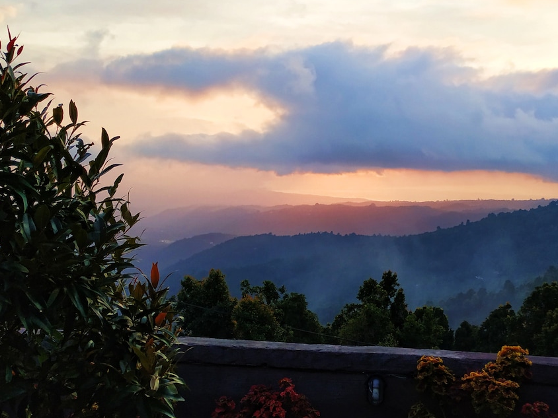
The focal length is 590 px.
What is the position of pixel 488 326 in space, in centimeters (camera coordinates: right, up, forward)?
(405, -228, 1104)

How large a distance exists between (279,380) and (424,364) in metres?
1.00

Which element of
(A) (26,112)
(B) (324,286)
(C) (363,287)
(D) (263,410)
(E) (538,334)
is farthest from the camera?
(B) (324,286)

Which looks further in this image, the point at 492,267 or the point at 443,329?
the point at 492,267

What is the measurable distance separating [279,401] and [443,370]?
108 centimetres

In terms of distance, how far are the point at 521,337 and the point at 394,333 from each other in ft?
7.58

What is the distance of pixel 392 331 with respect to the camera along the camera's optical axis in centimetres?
1003

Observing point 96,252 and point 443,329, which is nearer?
point 96,252

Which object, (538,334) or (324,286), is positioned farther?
(324,286)

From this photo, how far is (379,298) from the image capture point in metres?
11.1

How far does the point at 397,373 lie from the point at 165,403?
2.22 metres

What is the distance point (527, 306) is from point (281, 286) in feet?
15.9

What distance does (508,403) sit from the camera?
347 cm

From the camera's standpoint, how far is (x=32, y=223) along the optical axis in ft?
6.07

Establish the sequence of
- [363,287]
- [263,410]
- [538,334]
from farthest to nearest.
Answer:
[363,287] > [538,334] > [263,410]

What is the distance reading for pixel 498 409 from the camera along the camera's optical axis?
3.49m

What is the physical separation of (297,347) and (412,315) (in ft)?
22.9

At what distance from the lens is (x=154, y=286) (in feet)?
7.29

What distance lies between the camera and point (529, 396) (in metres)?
3.63

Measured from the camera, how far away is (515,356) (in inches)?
144

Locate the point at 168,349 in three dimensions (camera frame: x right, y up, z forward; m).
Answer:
(-0.41, -0.53, 2.24)

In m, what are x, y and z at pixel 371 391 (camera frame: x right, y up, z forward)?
(0.61, -1.21, 3.82)

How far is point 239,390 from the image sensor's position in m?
4.10
